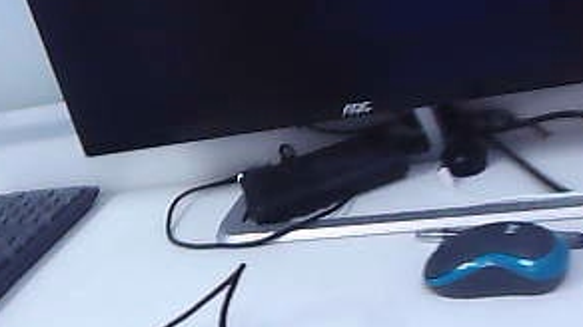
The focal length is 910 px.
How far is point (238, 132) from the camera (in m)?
0.789
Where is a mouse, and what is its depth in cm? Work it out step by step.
Location: (498, 260)
Edge pixels: (425, 264), (568, 255)
Size in the image = sqrt((568 - 425)^2 + (264 - 255)^2) = 143 px
Actual size ≈ 9.4 cm
Distance from the camera = focal length * actual size / size in the image = 910 * 9.4 / 143 = 59.8 cm
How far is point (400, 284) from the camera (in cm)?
64.8
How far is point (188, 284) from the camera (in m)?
0.735
